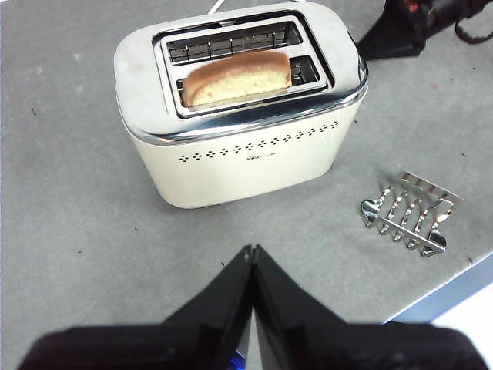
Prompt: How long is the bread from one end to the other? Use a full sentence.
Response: Tip to tip, the bread measures about 101 millimetres.

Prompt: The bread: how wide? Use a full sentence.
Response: A gripper closing on the bread needs an opening of about 35 millimetres.

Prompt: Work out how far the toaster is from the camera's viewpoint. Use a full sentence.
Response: Looking through the camera, the toaster is about 340 millimetres away.

